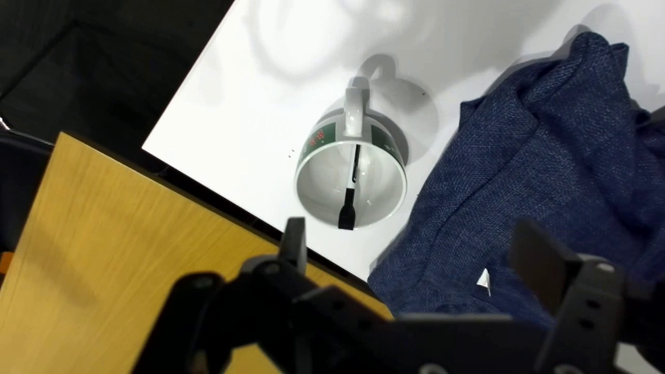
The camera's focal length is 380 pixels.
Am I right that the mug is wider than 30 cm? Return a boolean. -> false
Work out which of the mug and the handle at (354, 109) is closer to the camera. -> the handle
